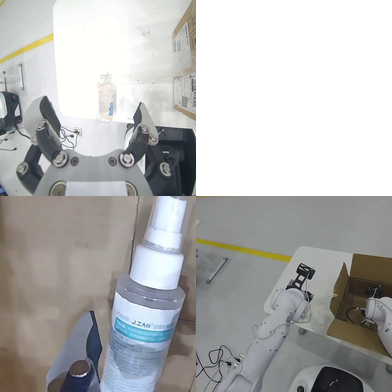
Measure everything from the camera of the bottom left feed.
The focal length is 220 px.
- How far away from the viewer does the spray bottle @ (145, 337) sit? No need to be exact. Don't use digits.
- eleven centimetres
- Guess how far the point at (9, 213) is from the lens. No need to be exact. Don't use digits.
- fifteen centimetres
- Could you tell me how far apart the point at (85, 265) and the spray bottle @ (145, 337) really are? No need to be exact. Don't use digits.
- six centimetres
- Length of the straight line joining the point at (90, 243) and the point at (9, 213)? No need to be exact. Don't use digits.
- five centimetres
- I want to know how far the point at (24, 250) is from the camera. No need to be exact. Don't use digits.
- sixteen centimetres
